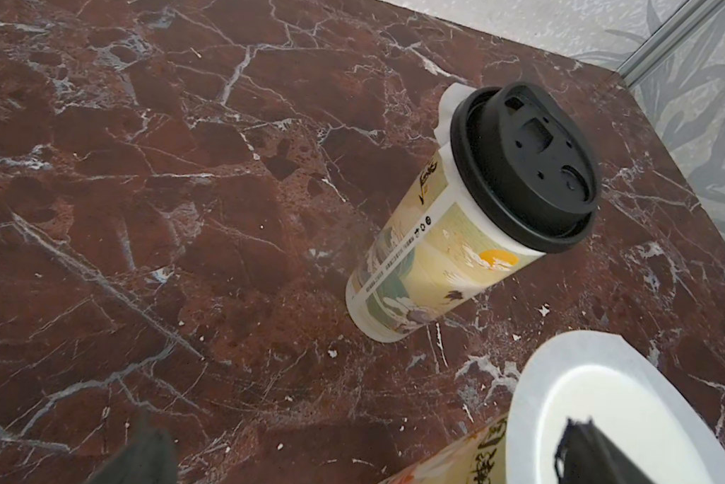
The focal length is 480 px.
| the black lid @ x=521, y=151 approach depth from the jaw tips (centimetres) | 14.6 |
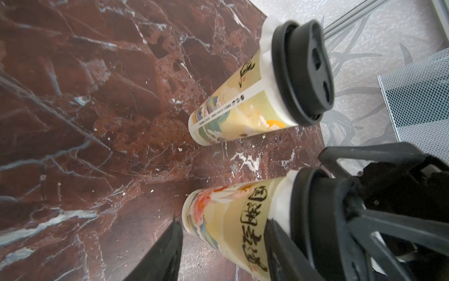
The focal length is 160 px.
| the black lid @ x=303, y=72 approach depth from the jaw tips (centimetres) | 6.1 |
